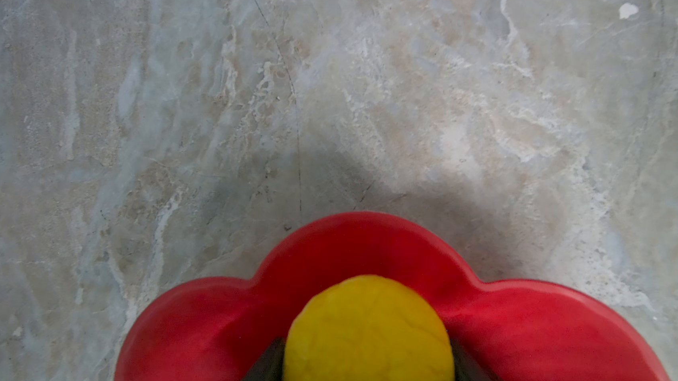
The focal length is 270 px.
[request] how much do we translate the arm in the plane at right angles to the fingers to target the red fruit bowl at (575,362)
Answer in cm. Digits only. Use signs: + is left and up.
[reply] -8.4, -1.3
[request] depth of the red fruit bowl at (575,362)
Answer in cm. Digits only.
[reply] 10.4
